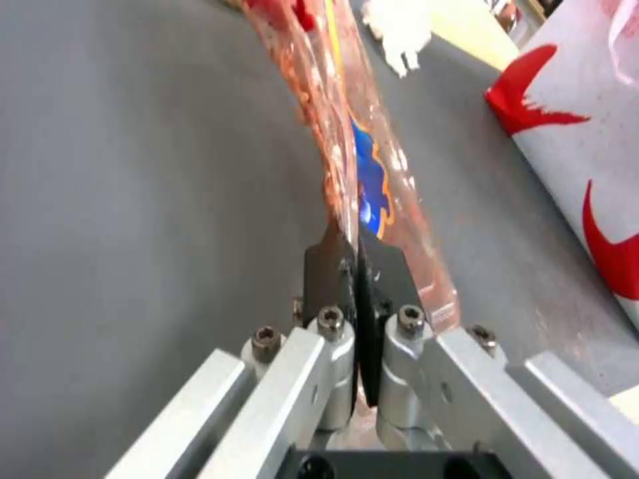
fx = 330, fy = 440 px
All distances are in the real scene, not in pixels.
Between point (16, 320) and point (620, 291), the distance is 456 mm.
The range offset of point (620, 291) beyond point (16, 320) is 216 mm.
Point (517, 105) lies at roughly 404 mm from the camera.
